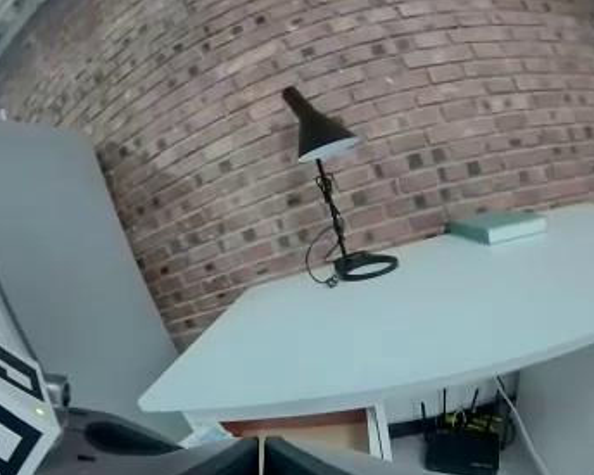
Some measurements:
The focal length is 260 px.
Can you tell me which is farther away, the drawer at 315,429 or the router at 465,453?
The router.
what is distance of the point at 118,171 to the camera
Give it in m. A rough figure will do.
0.85 meters.
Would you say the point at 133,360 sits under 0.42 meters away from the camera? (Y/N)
N.
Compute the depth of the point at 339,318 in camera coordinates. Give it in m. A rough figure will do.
0.40 meters.
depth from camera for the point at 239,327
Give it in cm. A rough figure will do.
49 centimeters.
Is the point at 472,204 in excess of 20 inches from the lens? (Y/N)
Y.
